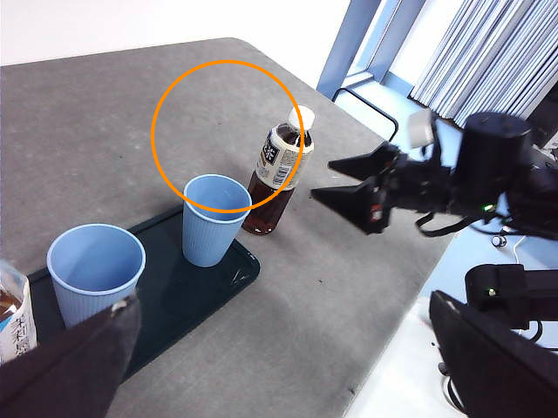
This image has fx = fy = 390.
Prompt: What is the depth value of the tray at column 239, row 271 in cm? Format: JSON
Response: {"value_cm": 56.3}

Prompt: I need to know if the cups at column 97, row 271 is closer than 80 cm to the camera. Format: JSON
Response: {"value": true}

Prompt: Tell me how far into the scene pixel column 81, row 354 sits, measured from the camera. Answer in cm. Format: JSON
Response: {"value_cm": 9.2}

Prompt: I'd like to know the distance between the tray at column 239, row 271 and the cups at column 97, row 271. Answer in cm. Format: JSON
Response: {"value_cm": 19.4}

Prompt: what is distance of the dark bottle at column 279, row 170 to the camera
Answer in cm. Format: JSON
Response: {"value_cm": 54.2}

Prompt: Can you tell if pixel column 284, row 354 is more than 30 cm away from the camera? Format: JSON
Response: {"value": true}

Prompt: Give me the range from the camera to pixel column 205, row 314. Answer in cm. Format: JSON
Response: {"value_cm": 49.6}

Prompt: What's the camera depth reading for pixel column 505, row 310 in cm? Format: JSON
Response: {"value_cm": 52.8}

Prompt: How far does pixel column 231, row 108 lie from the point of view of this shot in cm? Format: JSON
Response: {"value_cm": 87.6}

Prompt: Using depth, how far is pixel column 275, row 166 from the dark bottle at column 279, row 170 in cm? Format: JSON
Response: {"value_cm": 0.8}

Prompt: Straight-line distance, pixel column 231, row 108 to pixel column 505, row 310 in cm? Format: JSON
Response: {"value_cm": 64.7}

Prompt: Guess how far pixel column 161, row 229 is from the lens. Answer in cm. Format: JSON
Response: {"value_cm": 56.7}

